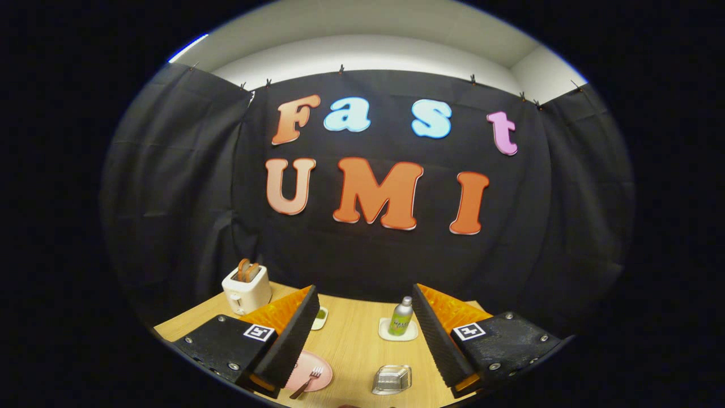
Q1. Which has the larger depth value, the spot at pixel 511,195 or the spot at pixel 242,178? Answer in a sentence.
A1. The spot at pixel 242,178 lies farther out.

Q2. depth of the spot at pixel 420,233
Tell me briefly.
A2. 76.6 cm, roughly.

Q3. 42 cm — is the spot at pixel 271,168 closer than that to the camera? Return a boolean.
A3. False

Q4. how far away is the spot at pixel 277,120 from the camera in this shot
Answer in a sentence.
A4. The camera is 81.8 cm from the spot at pixel 277,120.

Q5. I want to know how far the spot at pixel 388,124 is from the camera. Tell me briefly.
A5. 73.7 cm, roughly.

